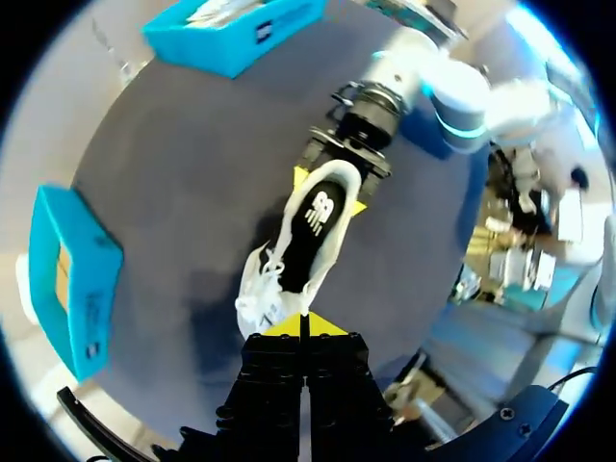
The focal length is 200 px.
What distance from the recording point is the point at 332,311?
0.333 metres

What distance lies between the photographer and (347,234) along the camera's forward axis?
0.336 m

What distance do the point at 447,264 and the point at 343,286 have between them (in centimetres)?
24.8

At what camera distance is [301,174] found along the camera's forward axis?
0.917 feet

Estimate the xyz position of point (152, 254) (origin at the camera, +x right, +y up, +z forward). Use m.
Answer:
(-0.279, -0.035, 0.292)

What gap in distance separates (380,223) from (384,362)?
0.957 ft

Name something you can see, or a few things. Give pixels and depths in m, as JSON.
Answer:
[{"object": "insole", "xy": [312, 226], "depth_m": 0.292}]

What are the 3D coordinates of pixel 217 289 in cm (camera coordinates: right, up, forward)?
(-14.9, -9.0, 30.9)

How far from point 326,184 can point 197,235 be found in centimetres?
22.4

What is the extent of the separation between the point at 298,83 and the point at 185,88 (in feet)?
0.812

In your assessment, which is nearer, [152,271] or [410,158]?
[152,271]

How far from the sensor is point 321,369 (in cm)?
6.7

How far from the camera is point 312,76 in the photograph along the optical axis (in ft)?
1.076

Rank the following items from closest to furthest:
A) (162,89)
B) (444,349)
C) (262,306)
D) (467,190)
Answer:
1. (262,306)
2. (162,89)
3. (467,190)
4. (444,349)

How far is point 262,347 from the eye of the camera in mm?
78

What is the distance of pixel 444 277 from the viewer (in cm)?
36.5

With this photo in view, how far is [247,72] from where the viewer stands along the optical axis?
31.0 cm

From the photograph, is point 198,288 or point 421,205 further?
point 421,205
